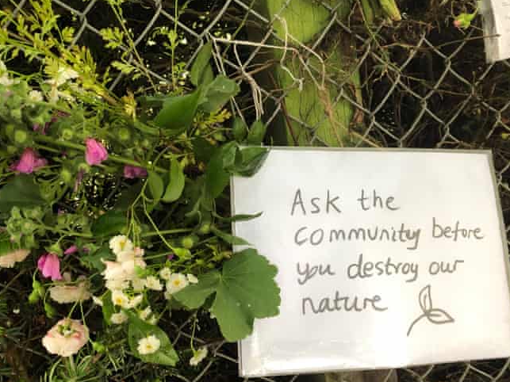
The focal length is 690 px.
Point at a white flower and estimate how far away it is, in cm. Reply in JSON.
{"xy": [66, 338], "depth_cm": 68.6}
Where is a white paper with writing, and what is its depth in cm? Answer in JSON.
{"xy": [398, 248], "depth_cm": 81.8}
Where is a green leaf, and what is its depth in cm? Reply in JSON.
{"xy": [237, 293], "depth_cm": 69.8}
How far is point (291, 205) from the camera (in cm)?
77.9
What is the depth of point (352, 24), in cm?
85.7
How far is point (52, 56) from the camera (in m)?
0.670
